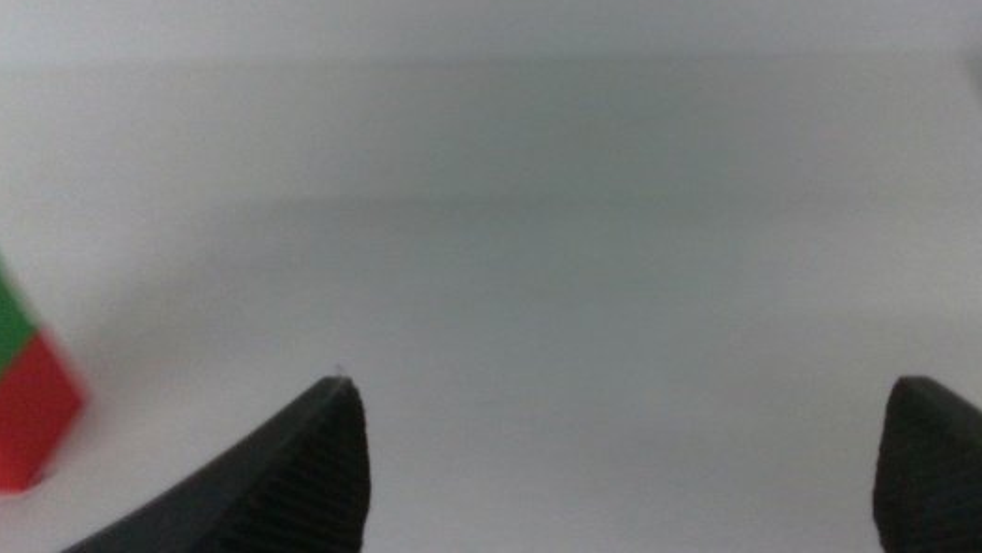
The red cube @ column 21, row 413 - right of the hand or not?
No.
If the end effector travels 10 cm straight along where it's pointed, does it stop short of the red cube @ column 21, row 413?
Yes.
